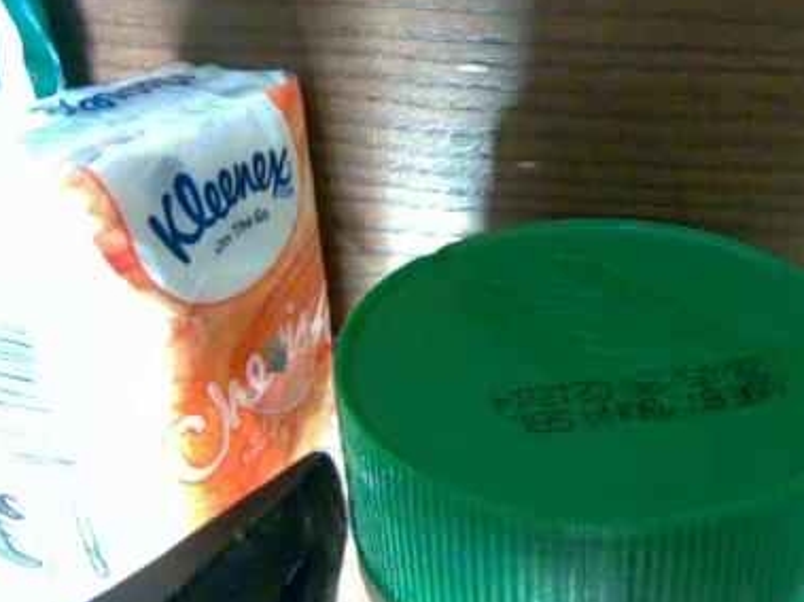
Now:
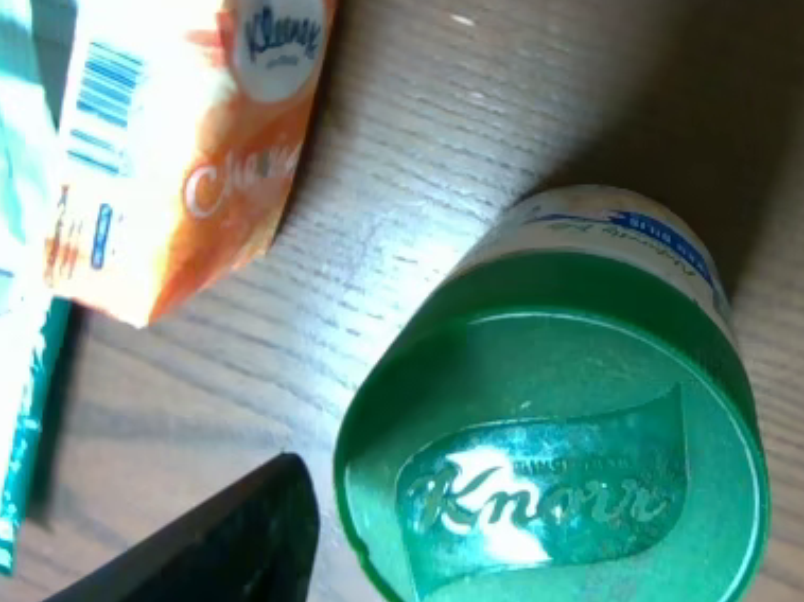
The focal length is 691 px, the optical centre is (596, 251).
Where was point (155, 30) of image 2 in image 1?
[22, 284]
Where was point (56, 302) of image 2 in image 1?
hidden
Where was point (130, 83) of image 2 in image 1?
[25, 360]
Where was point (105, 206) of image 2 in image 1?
[76, 509]
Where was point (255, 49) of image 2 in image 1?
[183, 243]
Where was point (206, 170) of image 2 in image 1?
[186, 424]
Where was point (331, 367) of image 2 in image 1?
hidden
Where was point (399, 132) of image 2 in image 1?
[444, 237]
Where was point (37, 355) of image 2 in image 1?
hidden
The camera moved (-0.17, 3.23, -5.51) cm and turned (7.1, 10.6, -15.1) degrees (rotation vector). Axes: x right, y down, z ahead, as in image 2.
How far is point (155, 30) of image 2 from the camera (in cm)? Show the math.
Same point in image 1: (22, 284)
Lens distortion: small
Without the rotation = (22, 284) rotated by (-7.1, -10.6, 15.1) degrees = (-233, 184)
Shift in x = -233 - 155 = -388 px
Pixels from centre = -233 - 596 = -829 px
Depth = (focal length * move right - pixels from centre * move ahead) / shift = (691 * (-0.17) - (-829) * (-5.51)) / (-388) = (-117.47 - 4567.79) / (-388) = -4685.26 / (-388) = 12.1 cm
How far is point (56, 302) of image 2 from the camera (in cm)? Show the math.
Same point in image 1: hidden, so can't triangulate
Estimated depth: about 18.4 cm
